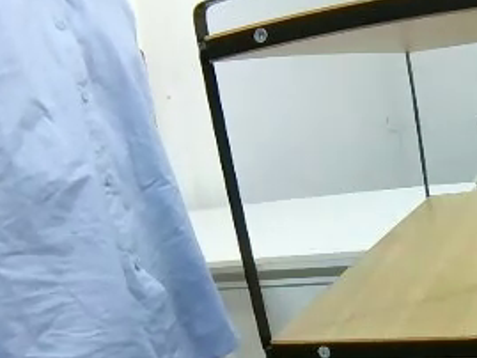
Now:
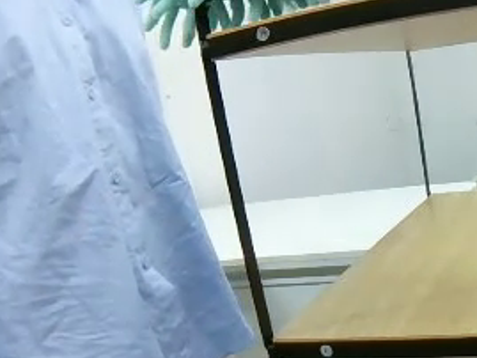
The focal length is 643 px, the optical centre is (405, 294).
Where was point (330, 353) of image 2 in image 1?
[328, 354]
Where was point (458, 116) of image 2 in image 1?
[458, 117]
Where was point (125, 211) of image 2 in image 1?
[116, 213]
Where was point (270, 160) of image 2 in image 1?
[270, 161]
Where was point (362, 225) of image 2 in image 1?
[361, 226]
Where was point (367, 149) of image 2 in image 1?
[367, 150]
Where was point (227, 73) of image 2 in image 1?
[225, 75]
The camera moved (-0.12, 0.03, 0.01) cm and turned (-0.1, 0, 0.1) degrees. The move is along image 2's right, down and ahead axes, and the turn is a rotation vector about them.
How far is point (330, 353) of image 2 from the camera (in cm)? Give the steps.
Same point in image 1: (328, 354)
Lens distortion: small
Without the rotation = (328, 354) rotated by (0.1, 0, -0.1) degrees = (328, 353)
Disparity in x = 328 − 330 = -2 px, too small to triangulate
Estimated depth ≈ 36.7 cm
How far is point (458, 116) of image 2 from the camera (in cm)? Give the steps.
Same point in image 1: (458, 117)
Lens distortion: too large to triangulate
Estimated depth ≈ 357.5 cm
